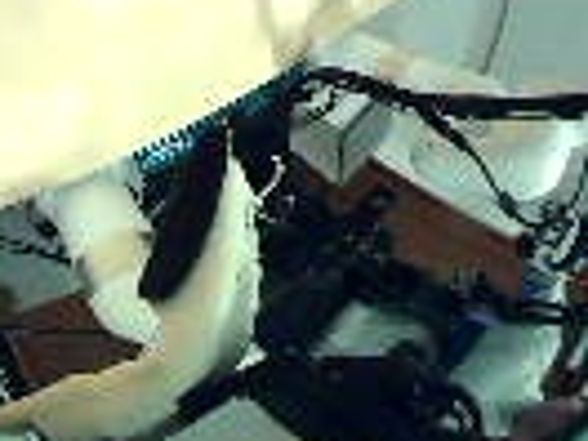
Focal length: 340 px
The distance between the camera and the spot at pixel (273, 60) comes out to 42.2 cm.
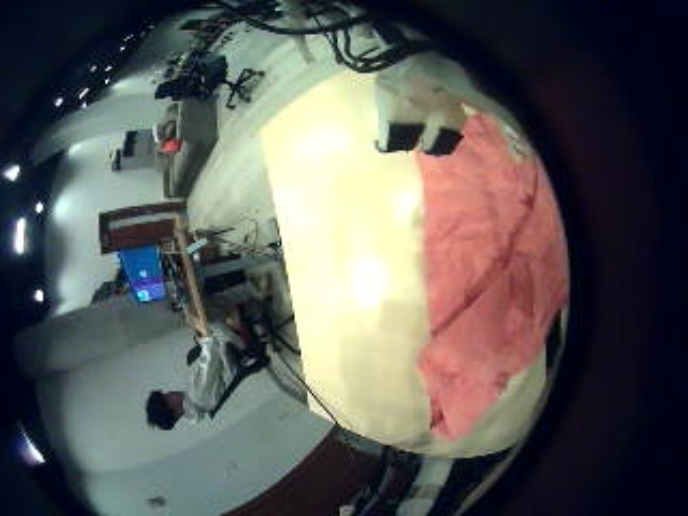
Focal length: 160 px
The distance between the camera and the spot at pixel (231, 407) comes out to 159.9 cm.
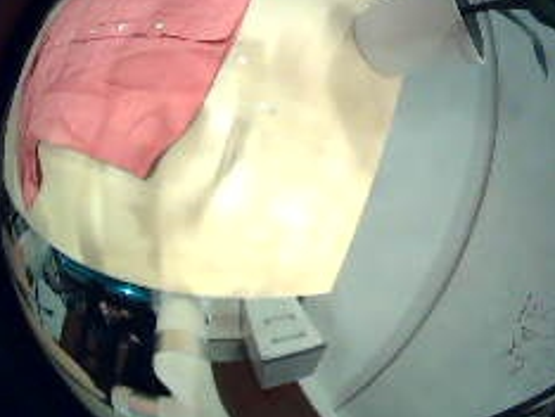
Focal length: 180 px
The distance between the camera and the spot at pixel (304, 107) comes out to 26.2 cm.
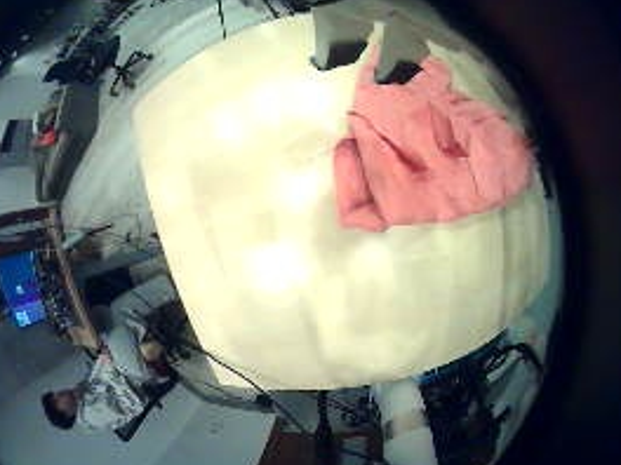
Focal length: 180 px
The distance between the camera and the spot at pixel (398, 353) comes out to 27.6 cm.
